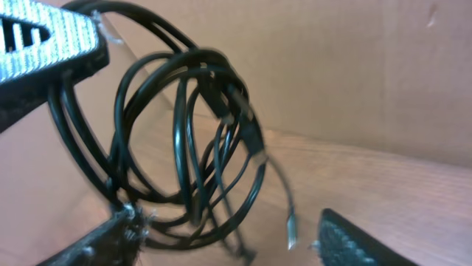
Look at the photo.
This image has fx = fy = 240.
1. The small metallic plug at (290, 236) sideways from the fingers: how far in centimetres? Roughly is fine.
About 9 centimetres right.
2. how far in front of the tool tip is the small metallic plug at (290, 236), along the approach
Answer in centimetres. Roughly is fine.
Something like 21 centimetres.
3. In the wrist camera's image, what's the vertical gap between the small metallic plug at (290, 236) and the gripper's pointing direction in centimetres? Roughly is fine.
Nudge it 24 centimetres down.
